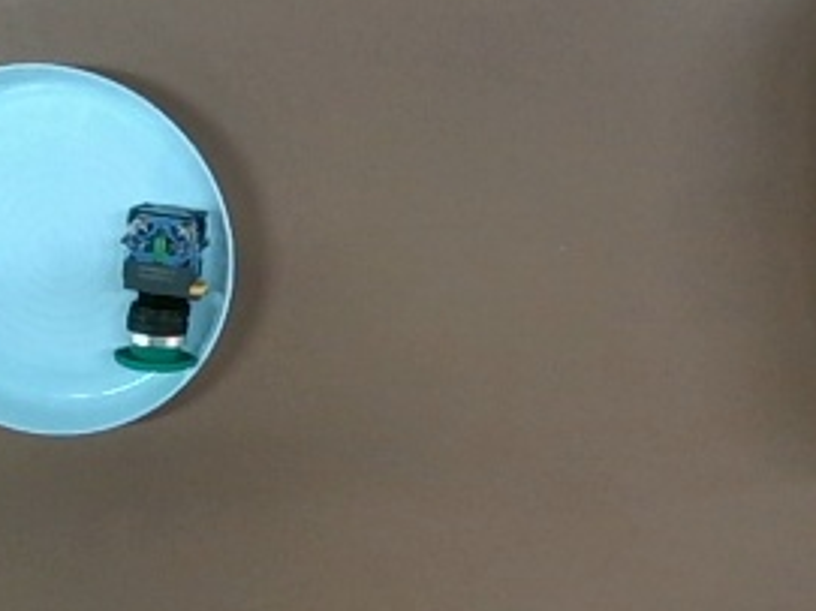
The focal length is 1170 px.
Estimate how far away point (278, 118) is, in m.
0.568
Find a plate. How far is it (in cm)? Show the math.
Pixel: (1, 188)
Edges: (48, 64), (48, 434)
Span in pixels = 434 - 64 = 370 px
Physical span ≈ 18.4 cm
Depth = focal length * physical span / span in pixels = 1170 * 18.4 / 370 = 58.2 cm
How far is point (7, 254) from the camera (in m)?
0.588
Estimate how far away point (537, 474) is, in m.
0.597
